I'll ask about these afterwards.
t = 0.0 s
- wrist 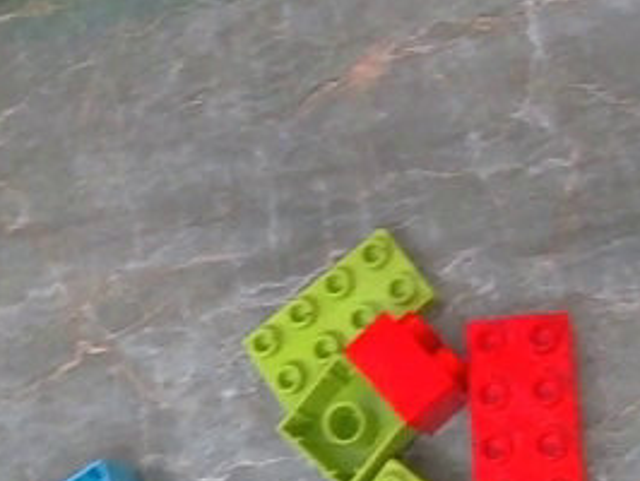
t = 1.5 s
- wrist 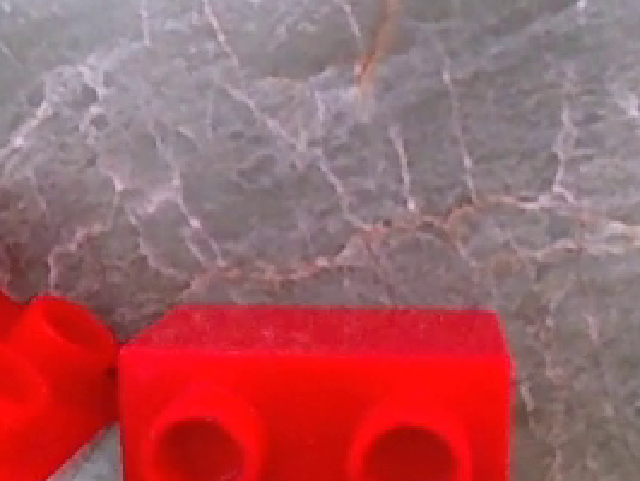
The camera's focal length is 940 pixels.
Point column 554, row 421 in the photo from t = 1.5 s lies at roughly 9.1 cm from the camera.
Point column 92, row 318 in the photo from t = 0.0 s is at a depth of 36.6 cm.
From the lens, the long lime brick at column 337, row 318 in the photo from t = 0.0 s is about 31.9 cm away.
